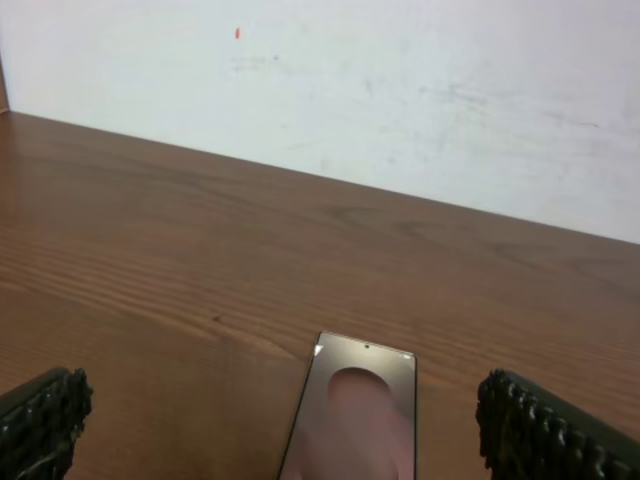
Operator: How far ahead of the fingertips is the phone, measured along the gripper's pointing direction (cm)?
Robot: around 12.1 centimeters
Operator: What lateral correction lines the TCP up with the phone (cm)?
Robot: right 4.5 centimeters
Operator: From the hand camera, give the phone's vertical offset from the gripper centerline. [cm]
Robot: down 16.3 centimeters
